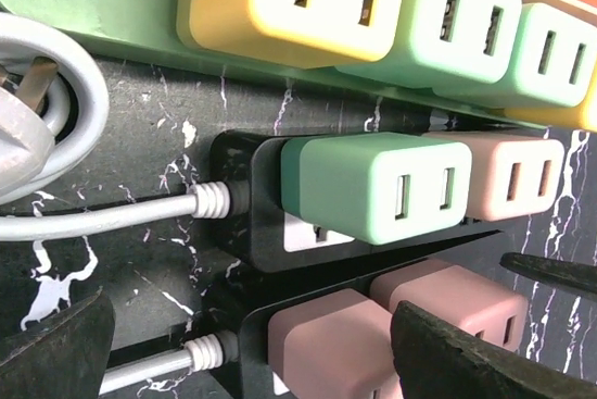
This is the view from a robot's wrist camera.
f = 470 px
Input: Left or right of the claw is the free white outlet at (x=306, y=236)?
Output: Right.
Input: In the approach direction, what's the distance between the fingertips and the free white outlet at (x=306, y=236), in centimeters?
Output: 3.3 centimeters.
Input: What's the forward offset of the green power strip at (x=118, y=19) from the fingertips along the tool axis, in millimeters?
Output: 44 millimeters.
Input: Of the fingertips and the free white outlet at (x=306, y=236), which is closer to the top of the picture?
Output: The free white outlet at (x=306, y=236).
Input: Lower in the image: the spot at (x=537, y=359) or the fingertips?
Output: The spot at (x=537, y=359).
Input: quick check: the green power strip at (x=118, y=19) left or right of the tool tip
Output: Left.
